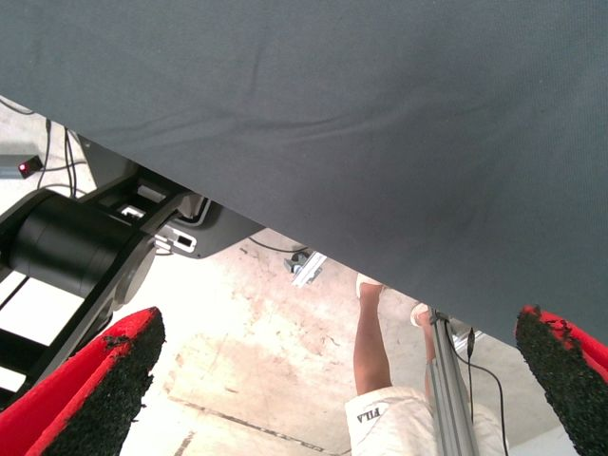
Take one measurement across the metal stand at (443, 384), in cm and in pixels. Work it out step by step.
Real size ≈ 8.0 cm
Opposite edges: (431, 387), (462, 381)
Apparent size = sqrt((462 - 431)^2 + (387 - 381)^2) = 32 px
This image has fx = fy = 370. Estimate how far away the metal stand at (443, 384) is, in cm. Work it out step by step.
Distance = focal length * real size / apparent size = 370 * 8.0 / 32 = 92.5 cm
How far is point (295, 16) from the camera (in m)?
0.188
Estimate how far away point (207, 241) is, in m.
1.029
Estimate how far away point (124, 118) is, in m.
0.229
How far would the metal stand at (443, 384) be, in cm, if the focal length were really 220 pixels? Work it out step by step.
Distance = focal length * real size / apparent size = 220 * 8.0 / 32 = 55.0 cm
